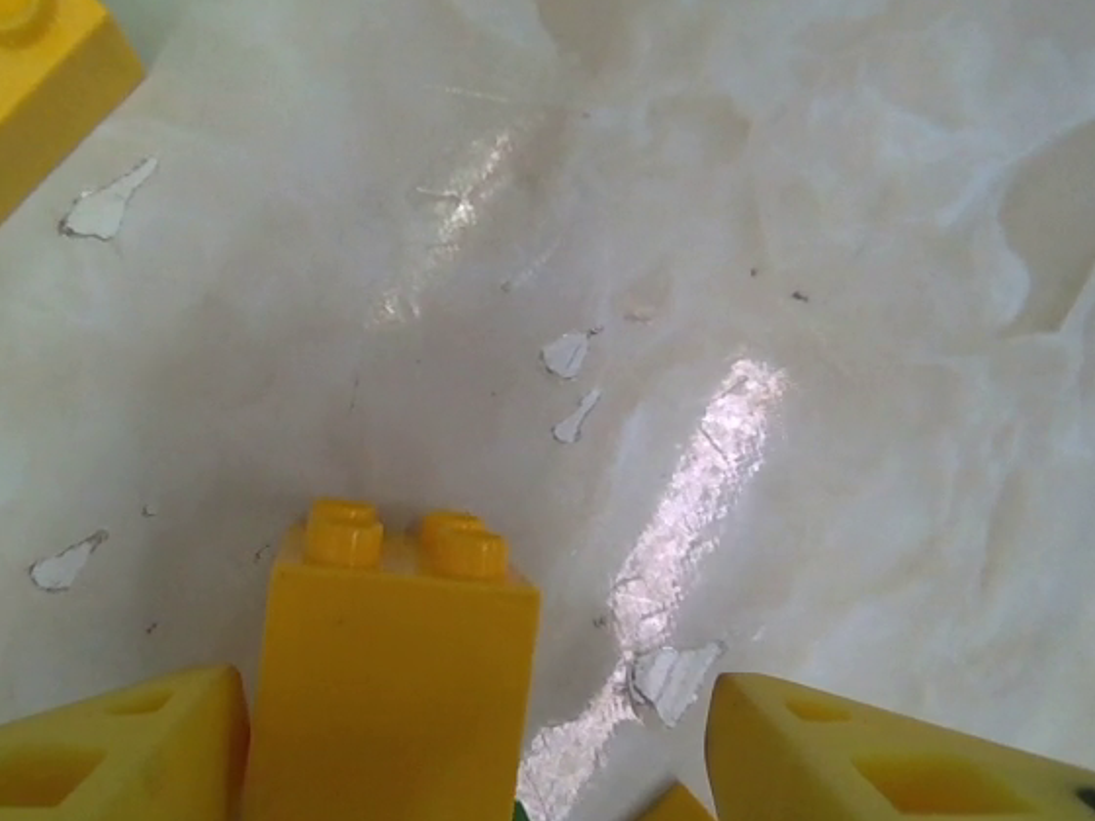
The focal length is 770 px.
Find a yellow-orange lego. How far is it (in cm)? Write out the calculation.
Location: (399, 638)
Edges: (258, 691), (522, 723)
Size in the image = √((522 − 258)² + (723 − 691)²) = 266 px
Real size ≈ 3.1 cm
Distance = focal length × real size ÷ size in the image = 770 × 3.1 ÷ 266 = 9.0 cm
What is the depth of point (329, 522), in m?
0.094
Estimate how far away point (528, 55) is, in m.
0.120
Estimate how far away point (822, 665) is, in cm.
13.3
